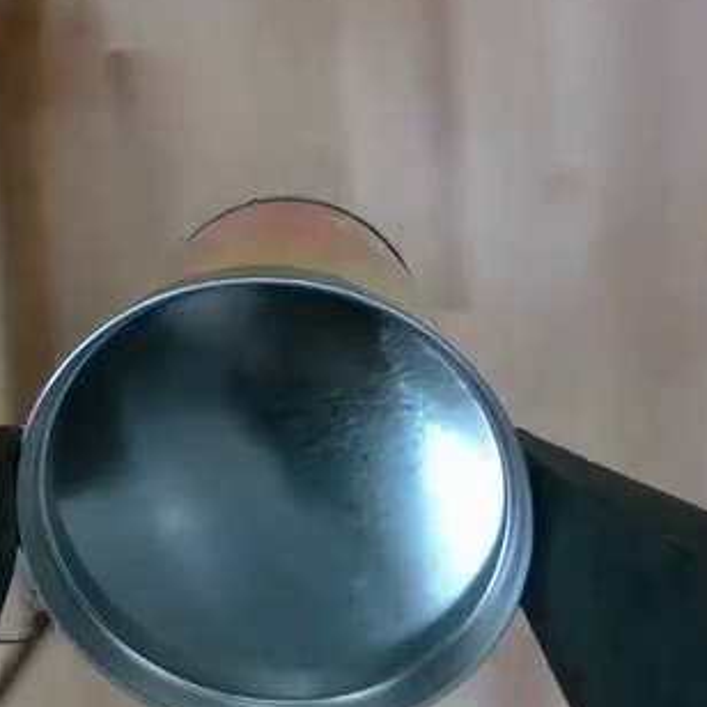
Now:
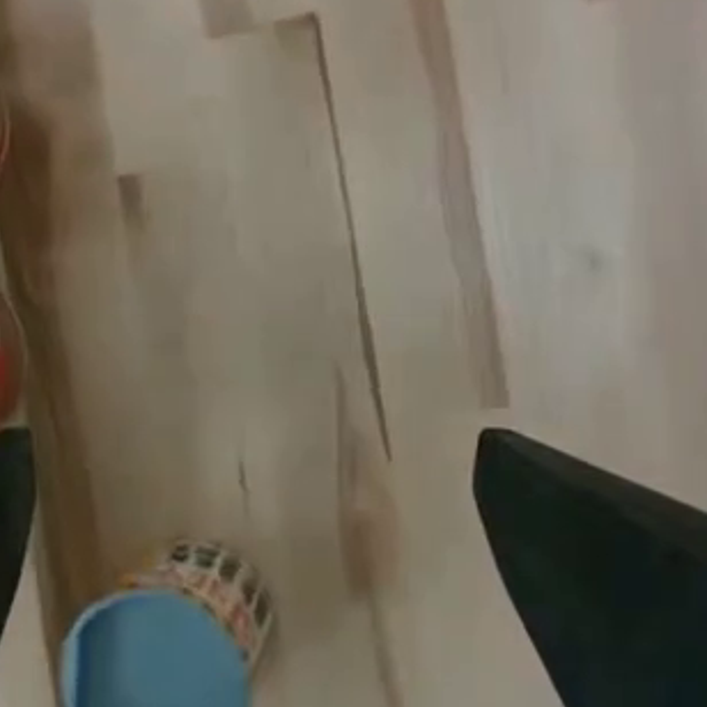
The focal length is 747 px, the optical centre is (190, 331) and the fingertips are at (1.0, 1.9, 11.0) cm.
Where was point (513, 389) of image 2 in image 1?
[474, 291]
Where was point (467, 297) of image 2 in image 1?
[441, 202]
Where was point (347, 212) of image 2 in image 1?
[335, 107]
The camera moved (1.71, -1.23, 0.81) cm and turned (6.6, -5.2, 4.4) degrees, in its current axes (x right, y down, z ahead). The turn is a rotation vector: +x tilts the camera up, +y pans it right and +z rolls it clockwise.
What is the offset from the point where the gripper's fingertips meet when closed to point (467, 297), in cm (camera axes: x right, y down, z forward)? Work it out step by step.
In image 1: (441, 202)
Lens distortion: small
Corrected for the turn = (441, 202) rotated by (-6.6, 5.2, -4.4) degrees = (507, 265)
Shift in x = 507 − 467 = 40 px
Pixels from centre = 507 − 190 = 317 px
Depth = (focal length × move right − pixels from centre × move ahead) ÷ shift = (747 × 1.71 − 317 × 0.81) ÷ 40 = (1277.37 − 256.77) ÷ 40 = 1020.6 ÷ 40 = 25.5 cm
Right of the camera = (x − centre x) × depth ÷ focal length = (467 − 190) × 25.5 ÷ 747 = 9.5 cm
Down from the camera = (y − centre y) × depth ÷ focal length = (297 − 331) × 25.5 ÷ 747 = -1.2 cm
Offset = (right, down, depth) − fingertips = (9.5, -1.2, 25.5) − (1.0, 1.9, 11.0) = (8.5, -3.1, 14.5) cm
Is that point where the fingertips would close? no
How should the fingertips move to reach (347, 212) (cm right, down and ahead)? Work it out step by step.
In image 1: (335, 107)
Lens distortion: small
Corrected for the turn = (335, 107) rotated by (-6.6, 5.2, -4.4) degrees = (387, 182)
Shift in x = 387 − 347 = 40 px
Pixels from centre = 387 − 190 = 197 px
Depth = (focal length × move right − pixels from centre × move ahead) ÷ shift = (747 × 1.71 − 197 × 0.81) ÷ 40 = (1277.37 − 159.57) ÷ 40 = 1117.8 ÷ 40 = 27.9 cm
Right of the camera = (x − centre x) × depth ÷ focal length = (347 − 190) × 27.9 ÷ 747 = 5.9 cm
Down from the camera = (y − centre y) × depth ÷ focal length = (212 − 331) × 27.9 ÷ 747 = -4.4 cm
Offset = (right, down, depth) − fingertips = (5.9, -4.4, 27.9) − (1.0, 1.9, 11.0) = (4.9, -6.3, 16.9) cm
Is that point where the fingertips would close? no
